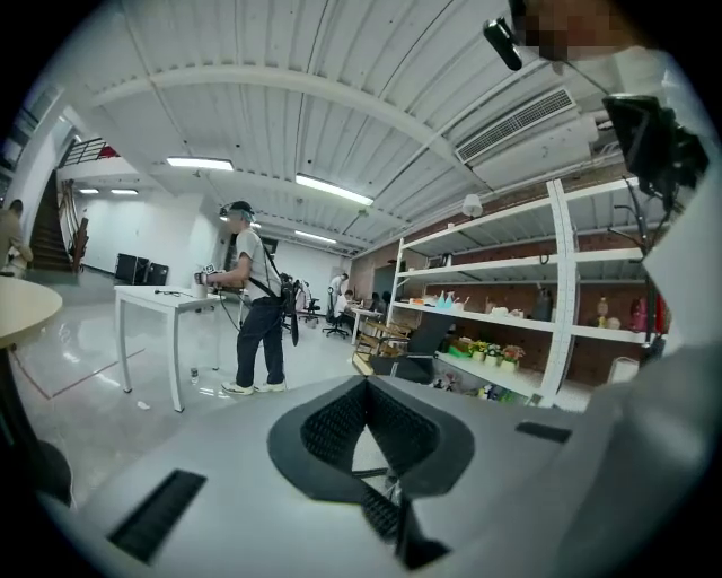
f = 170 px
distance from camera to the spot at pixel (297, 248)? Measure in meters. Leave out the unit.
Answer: 5.32
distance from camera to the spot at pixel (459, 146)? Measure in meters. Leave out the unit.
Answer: 1.49
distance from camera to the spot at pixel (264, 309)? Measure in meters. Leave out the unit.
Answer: 1.14
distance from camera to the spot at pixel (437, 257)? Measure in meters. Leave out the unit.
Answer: 2.64
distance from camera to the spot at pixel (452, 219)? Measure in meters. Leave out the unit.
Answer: 2.59
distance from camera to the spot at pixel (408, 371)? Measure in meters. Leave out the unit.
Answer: 1.34
